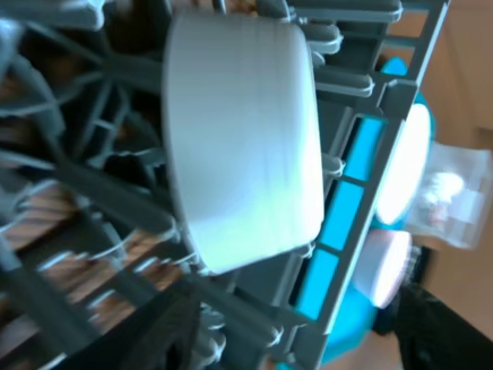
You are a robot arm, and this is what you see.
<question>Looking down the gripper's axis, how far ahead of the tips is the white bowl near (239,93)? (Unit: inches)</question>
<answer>1.9 in along the approach axis.</answer>
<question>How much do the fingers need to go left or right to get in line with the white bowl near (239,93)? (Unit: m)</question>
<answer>Roughly 0.019 m left.</answer>
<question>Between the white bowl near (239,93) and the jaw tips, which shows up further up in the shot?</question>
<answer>In the shot, the white bowl near (239,93) appears further up.</answer>
